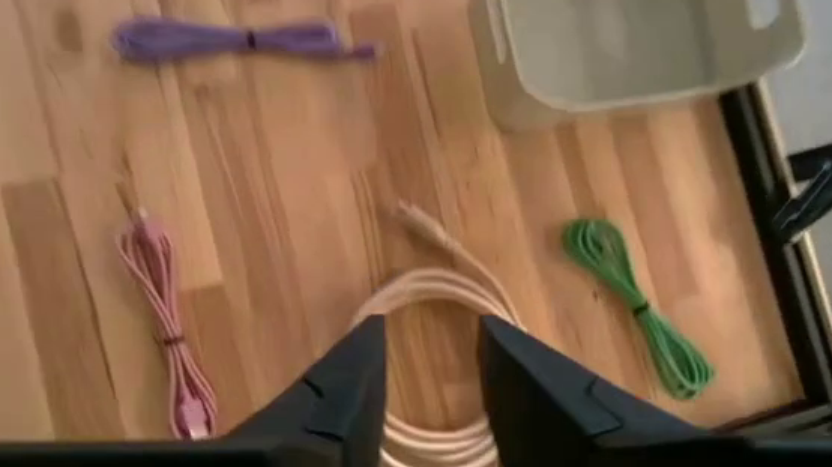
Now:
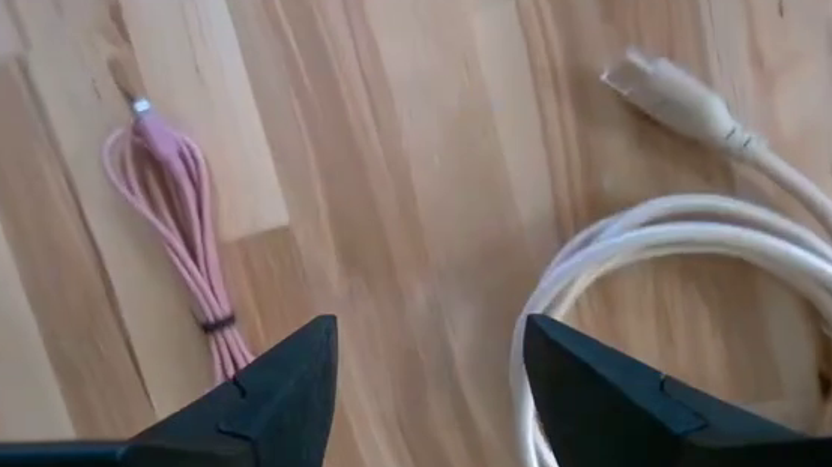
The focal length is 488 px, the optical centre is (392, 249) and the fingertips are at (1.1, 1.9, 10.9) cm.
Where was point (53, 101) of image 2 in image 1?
[75, 205]
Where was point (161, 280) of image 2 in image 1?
[135, 316]
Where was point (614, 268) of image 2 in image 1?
[399, 305]
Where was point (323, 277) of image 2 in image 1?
[240, 313]
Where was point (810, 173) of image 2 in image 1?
[486, 262]
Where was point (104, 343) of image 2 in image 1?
[86, 357]
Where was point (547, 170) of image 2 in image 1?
[366, 256]
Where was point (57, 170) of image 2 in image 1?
[72, 246]
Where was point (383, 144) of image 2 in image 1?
[280, 240]
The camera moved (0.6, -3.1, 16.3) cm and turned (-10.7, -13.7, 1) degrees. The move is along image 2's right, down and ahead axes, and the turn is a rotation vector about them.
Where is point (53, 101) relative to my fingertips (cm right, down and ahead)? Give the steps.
Match in image 1: (75, 205)
Lens distortion: small
With the camera's turn undone = (75, 205) rotated by (10.7, 13.7, -1) degrees = (213, 125)
Parallax in x = 213 - 53 = 160 px
Pixels from centre = 213 - 392 = -179 px
Depth = (focal length × move right - pixels from centre × move ahead) / parallax = (488 × 0.6 - (-179) × 16.3) / 160 = (292.8 - (-2917.7)) / 160 = 3210.5 / 160 = 20.1 cm
Right of the camera ≈ -14.2 cm
Down from the camera ≈ -6.2 cm
Offset = (right, down, depth) - fingertips = (-14.2, -6.2, 20.1) - (1.1, 1.9, 10.9) = (-15.3, -8.1, 9.2) cm
If I closed now, would that point be between the fingertips? no
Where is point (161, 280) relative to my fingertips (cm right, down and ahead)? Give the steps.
Match in image 1: (135, 316)
Lens distortion: small
With the camera's turn undone = (135, 316) rotated by (10.7, 13.7, -1) degrees = (272, 225)
Parallax in x = 272 - 161 = 111 px
Pixels from centre = 272 - 392 = -120 px
Depth = (focal length × move right - pixels from centre × move ahead) / parallax = (488 × 0.6 - (-120) × 16.3) / 111 = (292.8 - (-1956)) / 111 = 2248.8 / 111 = 20.3 cm
Right of the camera = (x - centre x) × depth / focal length = (161 - 392) × 20.3 / 488 = -9.6 cm
Down from the camera = (y - centre y) × depth / focal length = (280 - 249) × 20.3 / 488 = 1.3 cm
Offset = (right, down, depth) - fingertips = (-9.6, 1.3, 20.3) - (1.1, 1.9, 10.9) = (-10.7, -0.6, 9.4) cm
If I closed now, would that point be between the fingertips? no
